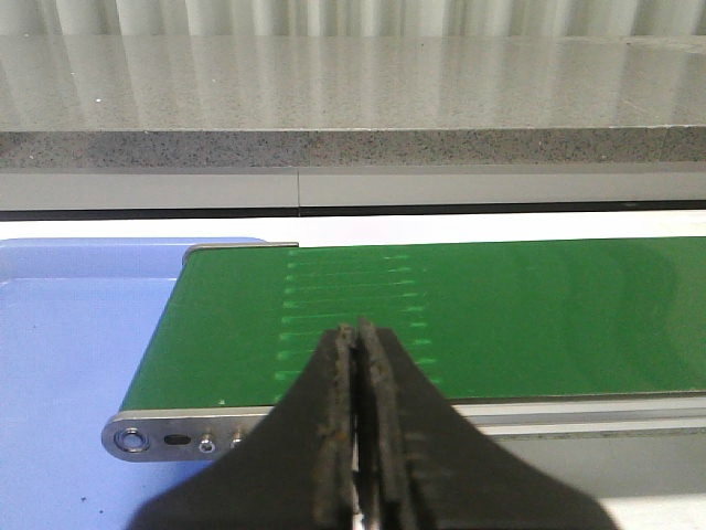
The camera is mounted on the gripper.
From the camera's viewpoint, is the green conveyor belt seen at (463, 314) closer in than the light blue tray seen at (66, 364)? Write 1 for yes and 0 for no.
1
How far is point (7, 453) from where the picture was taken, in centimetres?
Somewhere near 30.3 centimetres.
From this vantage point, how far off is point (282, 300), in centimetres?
I'd say 32.0 centimetres.
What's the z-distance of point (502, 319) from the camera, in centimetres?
The camera is 30.2 centimetres from point (502, 319).
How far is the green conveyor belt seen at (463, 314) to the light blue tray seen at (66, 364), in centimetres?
Somewhere around 26.3 centimetres.
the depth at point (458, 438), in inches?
Roughly 2.9 inches.
